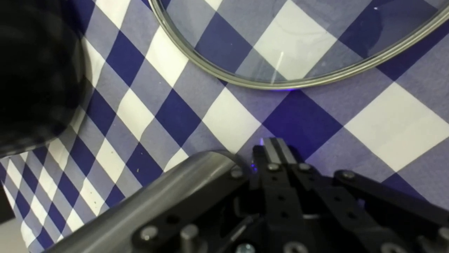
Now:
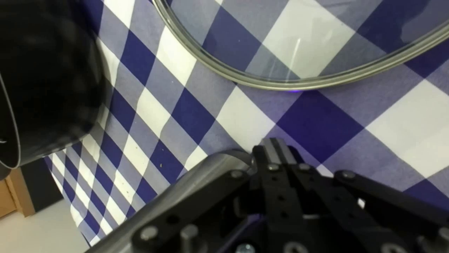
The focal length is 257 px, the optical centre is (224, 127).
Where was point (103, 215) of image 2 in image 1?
[61, 231]
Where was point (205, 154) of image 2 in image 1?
[186, 156]
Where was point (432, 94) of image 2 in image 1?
[400, 95]
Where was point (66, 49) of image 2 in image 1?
[50, 43]
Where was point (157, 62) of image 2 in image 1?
[146, 63]
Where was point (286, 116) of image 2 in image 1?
[271, 116]
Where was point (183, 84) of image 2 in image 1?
[172, 85]
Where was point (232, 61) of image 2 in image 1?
[223, 63]
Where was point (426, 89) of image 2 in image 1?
[395, 91]
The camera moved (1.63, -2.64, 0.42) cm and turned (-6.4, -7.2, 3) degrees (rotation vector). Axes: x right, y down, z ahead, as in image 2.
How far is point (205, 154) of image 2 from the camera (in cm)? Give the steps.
In image 1: (186, 156)
Lens distortion: small
With the camera's turn undone = (186, 156) rotated by (6.4, 7.2, -3) degrees = (220, 128)
Parallax in y = 128 - 154 = -26 px
Pixels from centre = 128 - 127 = 1 px
Depth = (focal length * move down - pixels from centre * move ahead) / parallax = (257 * (-2.64) - 1 * 0.42) / (-26) = (-678.48 - 0.42) / (-26) = -678.9 / (-26) = 26.1 cm
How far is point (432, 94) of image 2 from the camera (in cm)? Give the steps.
In image 1: (400, 95)
Lens distortion: small
With the camera's turn undone = (400, 95) rotated by (6.4, 7.2, -3) degrees = (454, 49)
Parallax in y = 49 - 94 = -45 px
Pixels from centre = 49 - 127 = -78 px
Depth = (focal length * move down - pixels from centre * move ahead) / parallax = (257 * (-2.64) - (-78) * 0.42) / (-45) = (-678.48 - (-32.76)) / (-45) = -645.72 / (-45) = 14.3 cm
